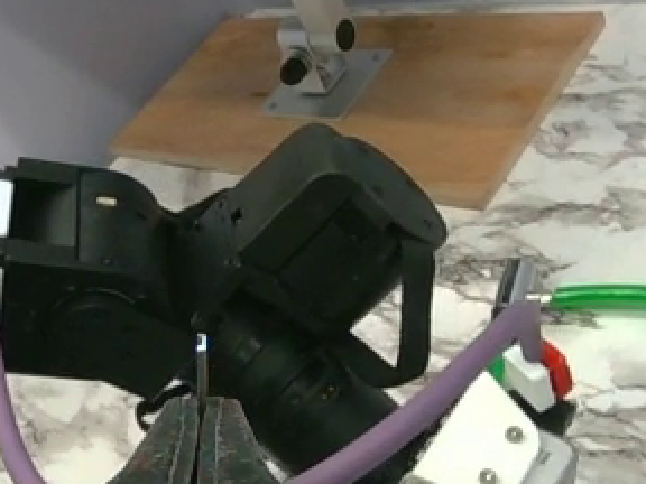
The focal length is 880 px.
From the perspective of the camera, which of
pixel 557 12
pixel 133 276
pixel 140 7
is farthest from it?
pixel 140 7

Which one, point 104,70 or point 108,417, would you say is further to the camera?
point 104,70

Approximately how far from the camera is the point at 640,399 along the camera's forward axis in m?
0.501

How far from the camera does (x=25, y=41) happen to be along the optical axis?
874mm

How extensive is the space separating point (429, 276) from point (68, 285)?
0.135 metres

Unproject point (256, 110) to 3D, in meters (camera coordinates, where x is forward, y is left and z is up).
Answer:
(0.857, 0.065, 0.125)

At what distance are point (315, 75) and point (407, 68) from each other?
0.082 m

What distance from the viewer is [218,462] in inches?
4.25

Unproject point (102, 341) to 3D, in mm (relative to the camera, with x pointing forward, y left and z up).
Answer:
(317, 81, -37)

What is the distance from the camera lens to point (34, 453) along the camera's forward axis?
0.652 metres

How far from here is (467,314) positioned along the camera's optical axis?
593 mm

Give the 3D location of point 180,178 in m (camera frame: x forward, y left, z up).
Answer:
(0.845, 0.138, 0.061)

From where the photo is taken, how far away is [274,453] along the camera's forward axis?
1.186 ft

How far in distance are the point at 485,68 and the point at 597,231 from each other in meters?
0.215

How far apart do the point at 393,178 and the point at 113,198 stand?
0.111 metres

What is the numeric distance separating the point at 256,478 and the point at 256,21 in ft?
3.044

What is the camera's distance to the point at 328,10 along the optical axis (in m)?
0.757

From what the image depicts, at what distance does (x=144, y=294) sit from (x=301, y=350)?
0.073m

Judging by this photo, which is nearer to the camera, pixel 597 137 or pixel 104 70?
pixel 597 137

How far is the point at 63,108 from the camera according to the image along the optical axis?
0.922 meters

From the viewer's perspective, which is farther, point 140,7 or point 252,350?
point 140,7

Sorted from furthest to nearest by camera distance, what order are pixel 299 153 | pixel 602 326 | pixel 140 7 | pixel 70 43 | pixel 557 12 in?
pixel 140 7, pixel 70 43, pixel 557 12, pixel 602 326, pixel 299 153

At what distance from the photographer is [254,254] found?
1.089 feet
